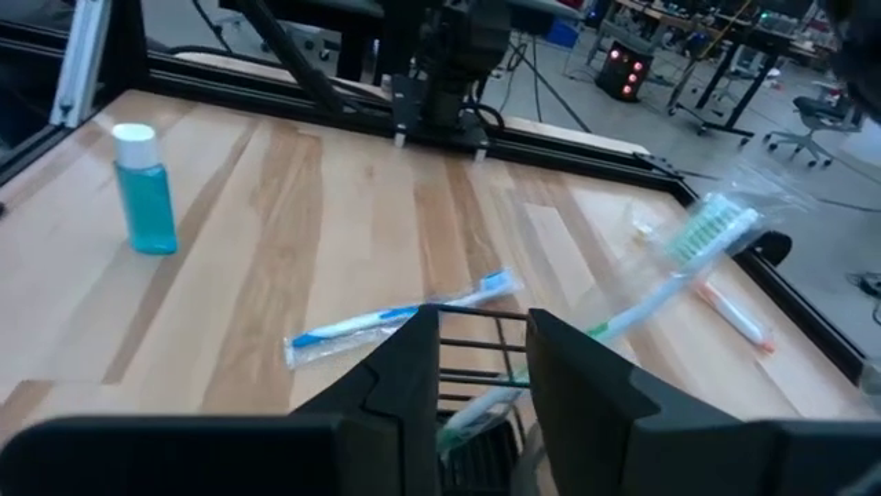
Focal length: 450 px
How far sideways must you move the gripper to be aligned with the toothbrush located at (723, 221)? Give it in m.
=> 0.089 right
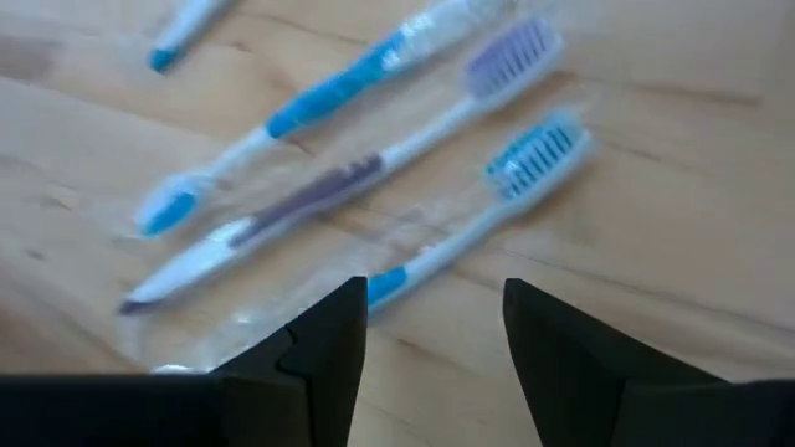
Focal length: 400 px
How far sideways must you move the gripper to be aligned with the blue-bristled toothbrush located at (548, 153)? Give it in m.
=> 0.032 right
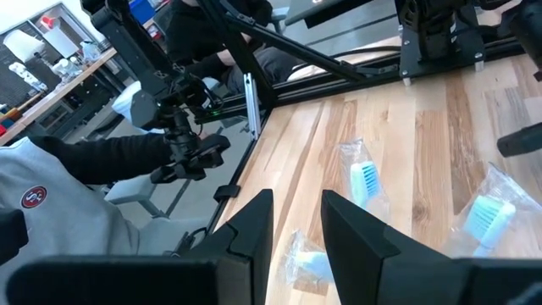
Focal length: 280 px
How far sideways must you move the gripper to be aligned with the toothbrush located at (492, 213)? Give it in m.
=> 0.096 right
